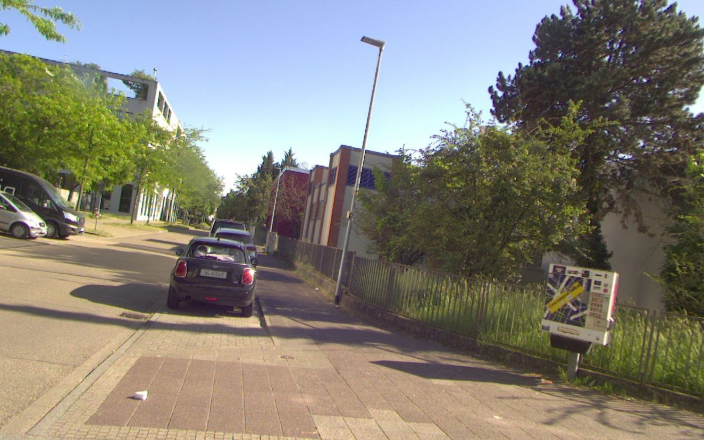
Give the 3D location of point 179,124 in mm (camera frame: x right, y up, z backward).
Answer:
(-22485, 12047, -67470)

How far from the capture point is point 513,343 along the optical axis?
9.45 metres

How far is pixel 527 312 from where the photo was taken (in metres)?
10.4

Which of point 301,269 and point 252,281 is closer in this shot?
point 252,281

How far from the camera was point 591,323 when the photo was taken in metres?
7.85

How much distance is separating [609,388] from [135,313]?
781cm

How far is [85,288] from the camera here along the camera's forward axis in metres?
10.6

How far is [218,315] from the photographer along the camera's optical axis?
33.2ft

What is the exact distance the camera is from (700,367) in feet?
25.3

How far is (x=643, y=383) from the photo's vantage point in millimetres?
8106

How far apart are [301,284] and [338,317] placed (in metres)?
7.05

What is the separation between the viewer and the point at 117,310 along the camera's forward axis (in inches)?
357

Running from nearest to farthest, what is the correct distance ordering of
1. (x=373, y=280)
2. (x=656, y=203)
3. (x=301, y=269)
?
(x=373, y=280)
(x=301, y=269)
(x=656, y=203)

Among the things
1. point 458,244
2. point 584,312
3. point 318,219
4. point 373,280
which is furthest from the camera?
point 318,219

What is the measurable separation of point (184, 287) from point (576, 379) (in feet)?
22.3

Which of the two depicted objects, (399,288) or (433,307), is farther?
(399,288)

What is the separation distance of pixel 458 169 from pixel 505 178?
2.70 meters

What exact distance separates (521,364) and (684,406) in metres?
2.20

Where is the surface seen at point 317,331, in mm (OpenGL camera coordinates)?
(-639, -1951, -9418)

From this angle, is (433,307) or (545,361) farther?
(433,307)

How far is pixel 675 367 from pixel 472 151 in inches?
282

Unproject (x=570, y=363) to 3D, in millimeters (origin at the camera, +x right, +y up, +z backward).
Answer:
(3420, -2176, -8439)

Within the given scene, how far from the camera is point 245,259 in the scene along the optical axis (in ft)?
33.8
